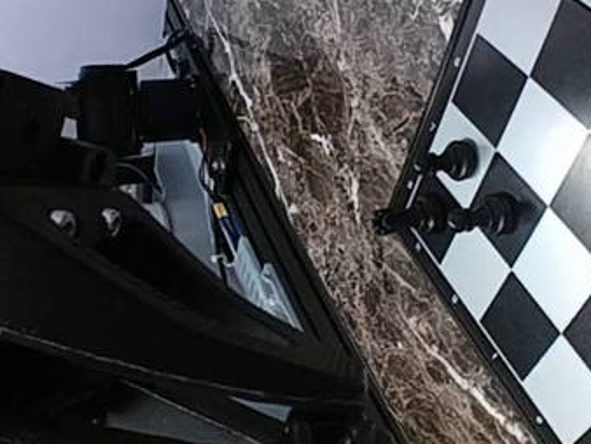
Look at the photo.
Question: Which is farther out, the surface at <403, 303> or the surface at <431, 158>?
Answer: The surface at <403, 303>.

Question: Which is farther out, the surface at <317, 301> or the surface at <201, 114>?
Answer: The surface at <201, 114>.

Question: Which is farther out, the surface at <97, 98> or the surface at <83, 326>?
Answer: The surface at <97, 98>.

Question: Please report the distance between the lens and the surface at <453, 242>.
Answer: Approximately 9.5 inches.

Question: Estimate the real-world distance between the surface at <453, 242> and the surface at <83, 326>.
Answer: Approximately 7.0 inches.

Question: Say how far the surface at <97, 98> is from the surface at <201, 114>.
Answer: Approximately 4.4 inches.

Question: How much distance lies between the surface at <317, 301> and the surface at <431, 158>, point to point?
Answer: Approximately 8.1 inches.

